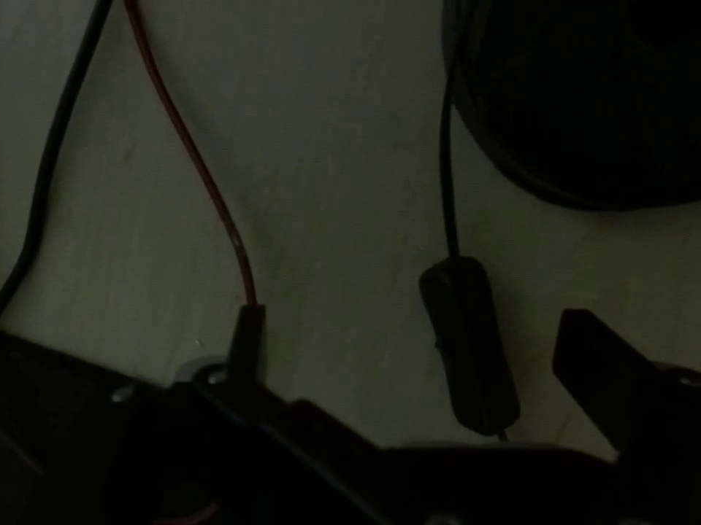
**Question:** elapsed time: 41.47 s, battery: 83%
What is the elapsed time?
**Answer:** 41.47 s

**Question:** What's the range from the camera to the point at 228,251? Roughly is fine. Write numbers in words.
**Answer:** One hundred eighty-one millimetres.

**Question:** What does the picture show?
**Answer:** A dim view of a pale surface with a few cables, a black inline switch and a dark round object, with black gripper parts along the bottom.

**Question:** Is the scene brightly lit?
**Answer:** No, the scene is quite dark.

**Question:** Tell me the distance from the camera to the small black inline switch seen at 469,347. Roughly is fine. Write numbers in words.
**Answer:** One hundred sixty-nine millimetres.

**Question:** The small black inline switch seen at 469,347 from the point at 344,275, distance? Roughly is fine. Write numbers in words.
**Answer:** Forty-seven millimetres.

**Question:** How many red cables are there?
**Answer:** There is one red cable.

